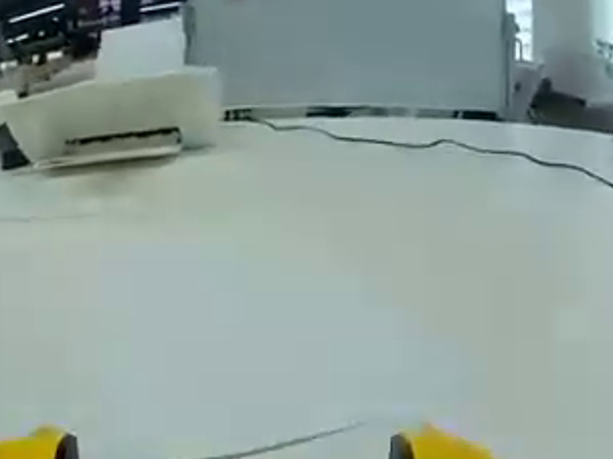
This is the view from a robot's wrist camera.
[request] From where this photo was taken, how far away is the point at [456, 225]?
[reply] Somewhere near 16.5 in.
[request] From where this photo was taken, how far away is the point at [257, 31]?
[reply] Somewhere near 39.0 in.
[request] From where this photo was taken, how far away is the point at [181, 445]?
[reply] Somewhere near 6.9 in.
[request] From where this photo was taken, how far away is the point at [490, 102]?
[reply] Somewhere near 44.9 in.
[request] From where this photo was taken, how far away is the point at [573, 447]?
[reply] Somewhere near 6.4 in.
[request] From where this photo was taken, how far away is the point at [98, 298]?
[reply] Somewhere near 11.8 in.
